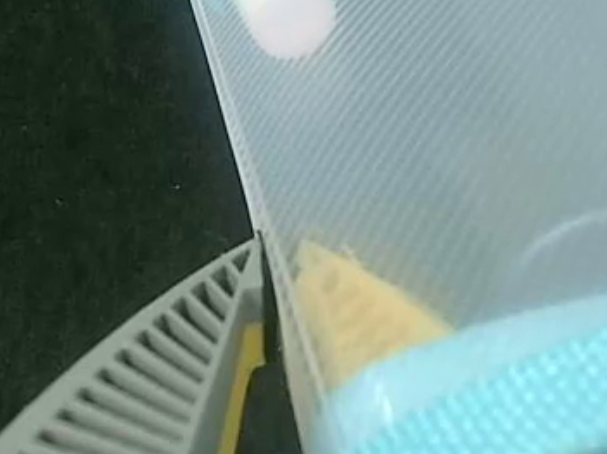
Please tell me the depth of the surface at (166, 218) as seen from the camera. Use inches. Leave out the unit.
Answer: 8.5
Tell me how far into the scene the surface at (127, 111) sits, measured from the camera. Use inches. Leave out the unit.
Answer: 8.5
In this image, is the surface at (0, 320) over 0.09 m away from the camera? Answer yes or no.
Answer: Yes
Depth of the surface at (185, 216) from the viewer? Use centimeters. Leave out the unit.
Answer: 21.6
